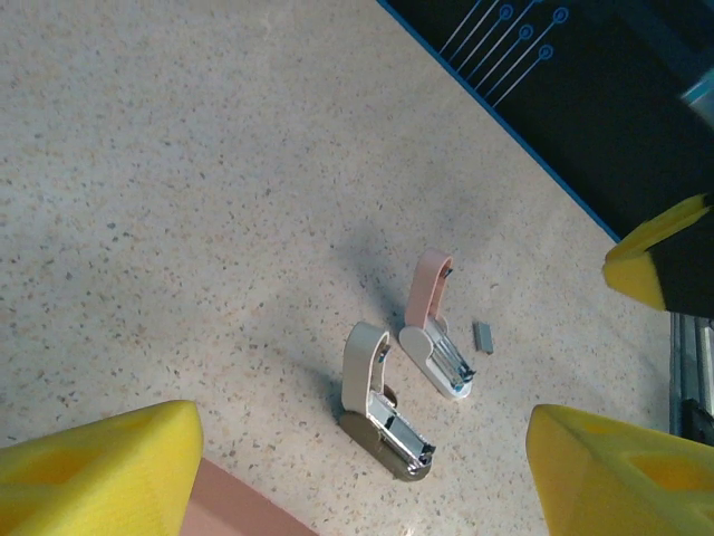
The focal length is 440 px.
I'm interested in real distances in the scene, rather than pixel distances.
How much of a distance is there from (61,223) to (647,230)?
0.339m

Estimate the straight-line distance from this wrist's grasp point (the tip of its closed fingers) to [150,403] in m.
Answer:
0.159

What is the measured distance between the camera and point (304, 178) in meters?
0.344

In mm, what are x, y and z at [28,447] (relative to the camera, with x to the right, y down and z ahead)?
(-53, 29, 69)

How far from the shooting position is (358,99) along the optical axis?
444 mm

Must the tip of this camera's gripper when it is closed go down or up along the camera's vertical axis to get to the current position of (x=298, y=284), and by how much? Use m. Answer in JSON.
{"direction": "up", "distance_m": 0.023}

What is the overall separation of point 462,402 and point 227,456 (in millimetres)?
170

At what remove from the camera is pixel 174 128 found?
11.96 inches

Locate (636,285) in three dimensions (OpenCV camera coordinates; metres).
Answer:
(0.157, 0.010, 0.241)

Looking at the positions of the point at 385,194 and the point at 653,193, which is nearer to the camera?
the point at 385,194

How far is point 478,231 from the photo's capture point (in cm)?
43.1

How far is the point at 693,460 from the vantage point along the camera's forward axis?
0.220 ft

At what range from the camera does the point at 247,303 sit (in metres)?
0.264

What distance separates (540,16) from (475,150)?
202 millimetres

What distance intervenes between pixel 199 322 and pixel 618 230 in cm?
61.0

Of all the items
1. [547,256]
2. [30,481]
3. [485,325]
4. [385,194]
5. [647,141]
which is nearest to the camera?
[30,481]

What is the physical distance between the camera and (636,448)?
0.227 ft

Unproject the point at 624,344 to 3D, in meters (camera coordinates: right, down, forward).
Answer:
(0.289, 0.083, 0.466)

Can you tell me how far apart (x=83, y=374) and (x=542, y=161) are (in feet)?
1.994

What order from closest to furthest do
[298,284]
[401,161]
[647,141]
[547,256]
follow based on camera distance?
1. [298,284]
2. [401,161]
3. [547,256]
4. [647,141]

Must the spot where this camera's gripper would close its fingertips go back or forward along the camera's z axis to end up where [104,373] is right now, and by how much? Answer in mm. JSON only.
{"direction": "forward", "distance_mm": 114}

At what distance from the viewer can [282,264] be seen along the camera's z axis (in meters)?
0.292

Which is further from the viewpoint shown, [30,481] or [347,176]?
[347,176]

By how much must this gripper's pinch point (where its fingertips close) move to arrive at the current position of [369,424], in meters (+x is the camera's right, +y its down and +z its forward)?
(0.006, 0.052, 0.145)

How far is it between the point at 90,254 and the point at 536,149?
23.23 inches

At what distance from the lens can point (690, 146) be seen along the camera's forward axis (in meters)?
0.533

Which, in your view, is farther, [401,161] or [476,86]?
[476,86]
